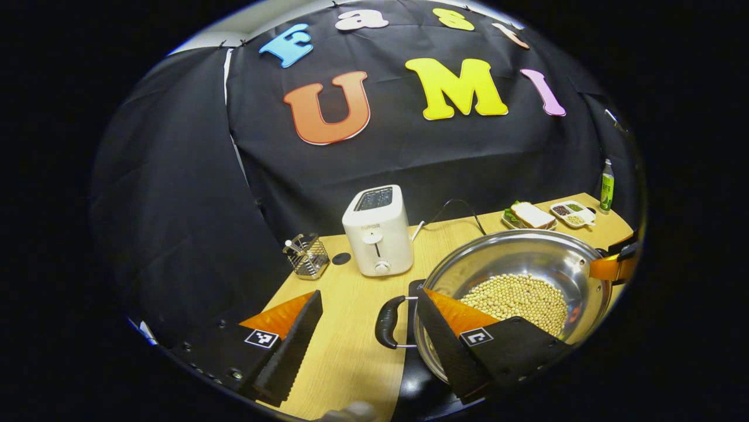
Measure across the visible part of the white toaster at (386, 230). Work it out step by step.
Real span: about 11.5 cm
Endpoints: (348, 238), (408, 226)
Apparent span = sqrt((408 - 348)^2 + (238 - 226)^2) = 61 px
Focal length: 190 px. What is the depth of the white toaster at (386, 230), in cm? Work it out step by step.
Distance = focal length * real span / apparent span = 190 * 11.5 / 61 = 35.8 cm
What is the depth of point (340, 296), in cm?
34.1
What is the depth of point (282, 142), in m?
0.561
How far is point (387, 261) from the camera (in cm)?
35.6
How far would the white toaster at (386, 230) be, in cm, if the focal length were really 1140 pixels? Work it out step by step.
Distance = focal length * real span / apparent span = 1140 * 11.5 / 61 = 214.9 cm
